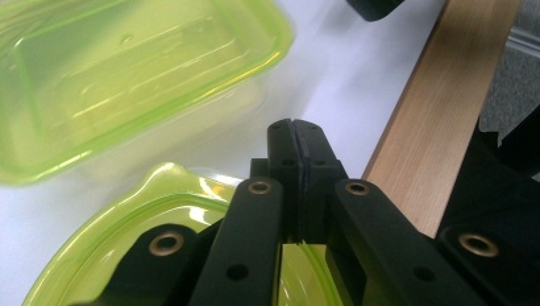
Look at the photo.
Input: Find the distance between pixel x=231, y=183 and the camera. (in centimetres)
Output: Approximately 16.7 centimetres.
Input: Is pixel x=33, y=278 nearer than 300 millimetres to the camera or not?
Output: yes
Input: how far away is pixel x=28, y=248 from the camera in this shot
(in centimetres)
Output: 15.5 centimetres.
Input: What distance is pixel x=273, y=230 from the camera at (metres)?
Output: About 0.064 metres.
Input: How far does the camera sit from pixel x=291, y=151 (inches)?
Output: Looks like 3.8 inches.
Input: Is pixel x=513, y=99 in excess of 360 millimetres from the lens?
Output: yes
